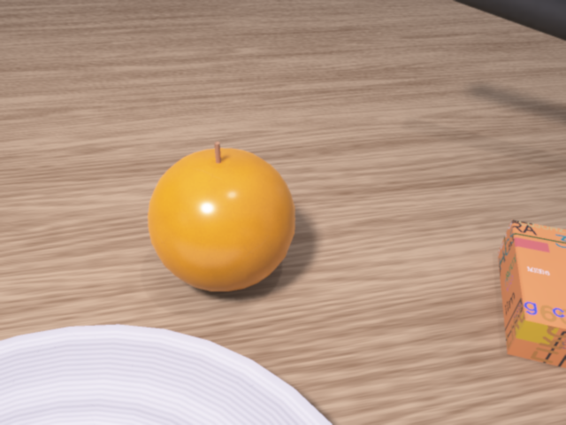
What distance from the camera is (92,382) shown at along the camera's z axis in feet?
0.62

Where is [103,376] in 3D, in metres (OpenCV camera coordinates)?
(-0.074, 0.068, 0.192)

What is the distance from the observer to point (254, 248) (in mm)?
210

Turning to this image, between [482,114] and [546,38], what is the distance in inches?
10.44

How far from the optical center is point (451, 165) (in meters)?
0.35

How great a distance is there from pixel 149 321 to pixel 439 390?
0.14 m

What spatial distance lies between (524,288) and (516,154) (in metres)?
0.18

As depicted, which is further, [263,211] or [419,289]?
[419,289]

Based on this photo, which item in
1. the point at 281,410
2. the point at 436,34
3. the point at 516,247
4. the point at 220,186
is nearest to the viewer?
the point at 281,410

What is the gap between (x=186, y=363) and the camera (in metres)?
0.19

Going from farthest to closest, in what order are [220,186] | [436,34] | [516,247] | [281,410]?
[436,34]
[516,247]
[220,186]
[281,410]

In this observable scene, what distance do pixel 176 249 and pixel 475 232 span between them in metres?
0.18

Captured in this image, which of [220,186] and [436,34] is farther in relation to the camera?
[436,34]

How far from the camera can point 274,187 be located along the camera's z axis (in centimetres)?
22.0

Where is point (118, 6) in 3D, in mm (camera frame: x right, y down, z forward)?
(-236, -294, 663)

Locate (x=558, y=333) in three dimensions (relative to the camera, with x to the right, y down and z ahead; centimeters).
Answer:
(12.0, 5.2, 20.1)

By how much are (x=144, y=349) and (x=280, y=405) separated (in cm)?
6.3

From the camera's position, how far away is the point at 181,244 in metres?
0.21

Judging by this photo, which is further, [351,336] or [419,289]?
[419,289]

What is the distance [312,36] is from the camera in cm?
57.4

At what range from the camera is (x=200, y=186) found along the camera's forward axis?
20.7 cm

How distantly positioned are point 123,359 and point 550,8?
12.36 inches

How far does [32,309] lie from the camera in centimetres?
23.5
